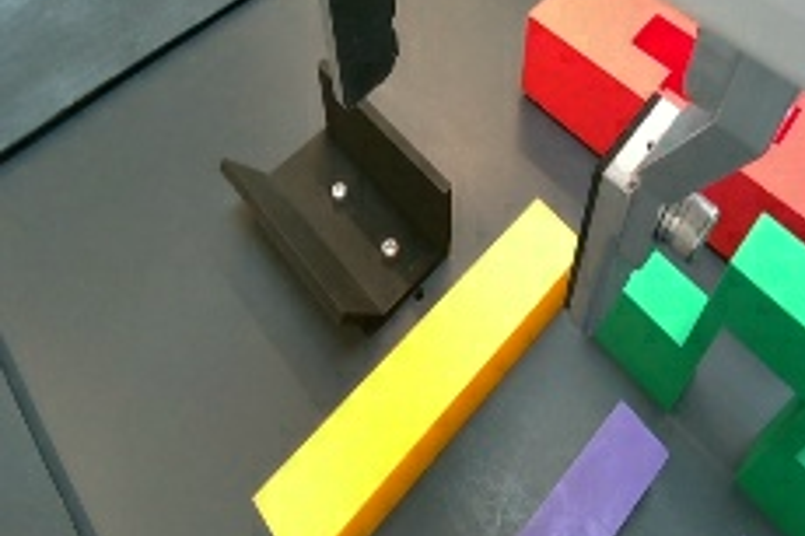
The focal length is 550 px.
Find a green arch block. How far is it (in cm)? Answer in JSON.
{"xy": [750, 334], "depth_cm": 23.8}
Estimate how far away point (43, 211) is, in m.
0.371
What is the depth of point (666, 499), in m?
0.288
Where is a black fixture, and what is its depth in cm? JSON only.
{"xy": [344, 208], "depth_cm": 36.2}
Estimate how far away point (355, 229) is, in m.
0.355
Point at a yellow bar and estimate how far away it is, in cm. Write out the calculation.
Position in the image: (421, 404)
Edges: (382, 357), (460, 428)
Apparent size = √((460 - 382)² + (428 - 357)²) = 105 px
Physical size ≈ 5.2 cm
Distance = focal length · physical size / apparent size = 550 · 5.2 / 105 = 27.2 cm
